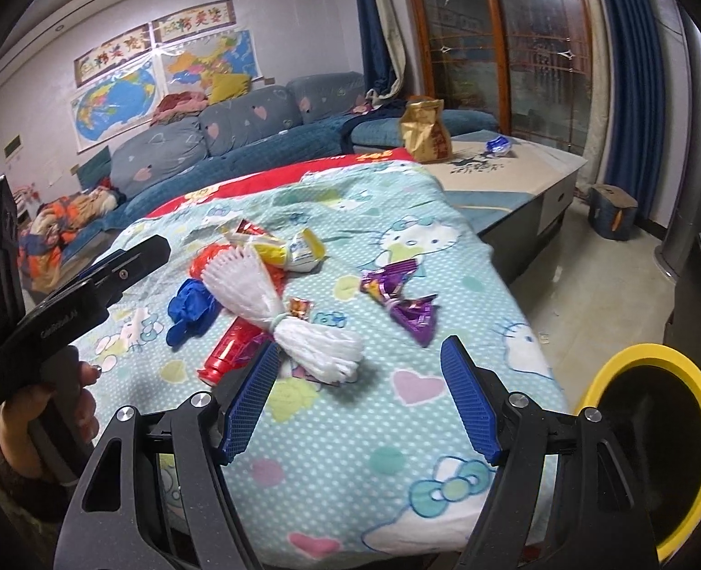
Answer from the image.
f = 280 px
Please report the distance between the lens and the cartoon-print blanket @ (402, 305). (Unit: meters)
I'd say 0.222 m.
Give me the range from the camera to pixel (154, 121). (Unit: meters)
Depth: 1.839 m.
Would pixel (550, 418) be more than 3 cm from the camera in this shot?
Yep.
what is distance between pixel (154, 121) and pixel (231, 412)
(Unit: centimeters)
Roughly 299.4 cm in a straight line.
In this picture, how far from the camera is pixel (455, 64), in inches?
Roughly 73.3 in.
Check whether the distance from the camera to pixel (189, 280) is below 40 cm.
Yep.
